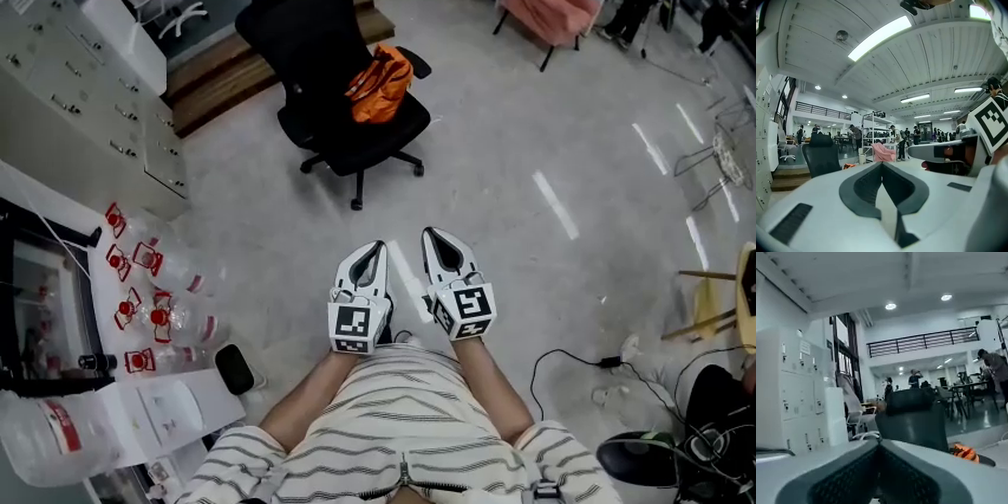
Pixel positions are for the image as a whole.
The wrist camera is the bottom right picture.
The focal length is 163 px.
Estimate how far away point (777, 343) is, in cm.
138.3
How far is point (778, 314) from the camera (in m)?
1.973
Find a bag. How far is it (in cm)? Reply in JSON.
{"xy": [968, 454], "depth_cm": 69.1}
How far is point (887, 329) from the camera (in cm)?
528.7
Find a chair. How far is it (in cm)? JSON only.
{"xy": [912, 417], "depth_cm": 117.6}
